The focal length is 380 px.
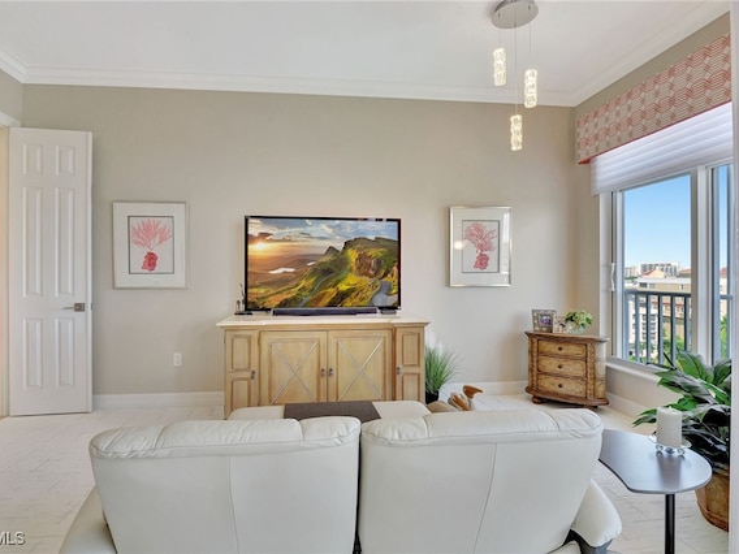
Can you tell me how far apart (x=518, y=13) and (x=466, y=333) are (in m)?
2.63

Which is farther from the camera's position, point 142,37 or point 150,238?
point 150,238

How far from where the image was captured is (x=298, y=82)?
11.4ft

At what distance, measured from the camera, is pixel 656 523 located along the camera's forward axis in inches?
77.1

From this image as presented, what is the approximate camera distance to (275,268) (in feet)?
11.3

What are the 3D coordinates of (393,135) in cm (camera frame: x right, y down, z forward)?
(22, -137, 368)

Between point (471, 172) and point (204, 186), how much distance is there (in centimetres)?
257

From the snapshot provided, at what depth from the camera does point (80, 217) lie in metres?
3.15

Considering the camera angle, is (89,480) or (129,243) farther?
(129,243)

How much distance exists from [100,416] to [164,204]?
1.90m

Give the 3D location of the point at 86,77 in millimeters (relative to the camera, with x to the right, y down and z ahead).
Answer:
(-2495, -1758, 3206)

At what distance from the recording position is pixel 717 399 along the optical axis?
1.98 metres

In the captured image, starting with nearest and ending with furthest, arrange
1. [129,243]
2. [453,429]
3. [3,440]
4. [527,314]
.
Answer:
[453,429] < [3,440] < [129,243] < [527,314]

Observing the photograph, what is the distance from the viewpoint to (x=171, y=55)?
301cm

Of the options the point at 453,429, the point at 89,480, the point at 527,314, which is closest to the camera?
the point at 453,429

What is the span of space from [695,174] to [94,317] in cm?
497

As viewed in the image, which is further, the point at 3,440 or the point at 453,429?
the point at 3,440

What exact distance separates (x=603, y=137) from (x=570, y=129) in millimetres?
497

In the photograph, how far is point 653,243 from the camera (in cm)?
330

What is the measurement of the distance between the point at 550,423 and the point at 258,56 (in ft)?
10.8

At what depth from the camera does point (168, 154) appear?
3.37 metres

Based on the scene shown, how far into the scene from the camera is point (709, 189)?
9.24 ft

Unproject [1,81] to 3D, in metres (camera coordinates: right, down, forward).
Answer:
(-3.03, -1.61, 2.97)
